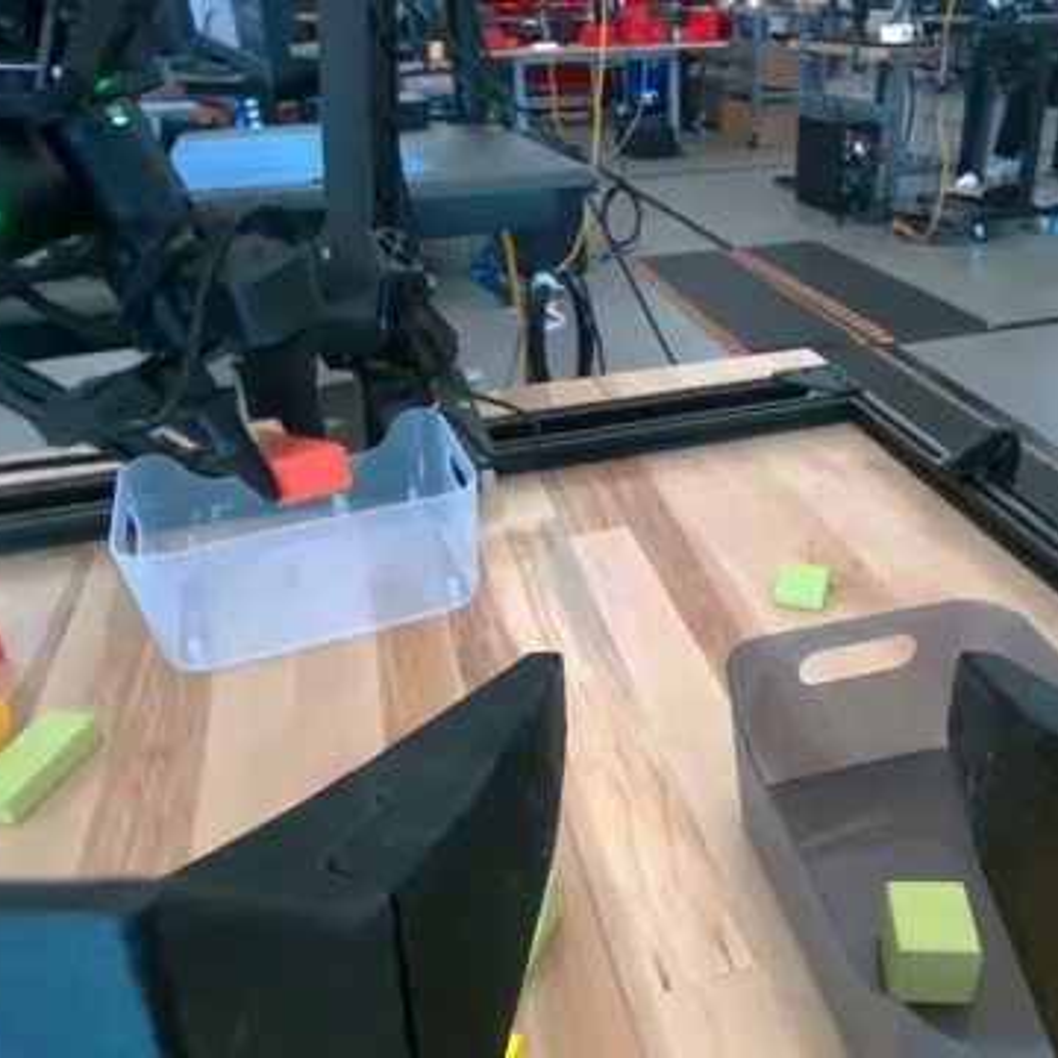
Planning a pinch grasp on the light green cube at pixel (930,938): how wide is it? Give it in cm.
Around 3.4 cm, I'd say.

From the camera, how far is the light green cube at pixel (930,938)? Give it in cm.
33.7 cm, roughly.

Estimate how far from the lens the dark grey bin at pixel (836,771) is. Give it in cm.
Close to 45.2 cm.

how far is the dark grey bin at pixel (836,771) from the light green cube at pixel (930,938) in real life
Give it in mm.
It comes to 120 mm.

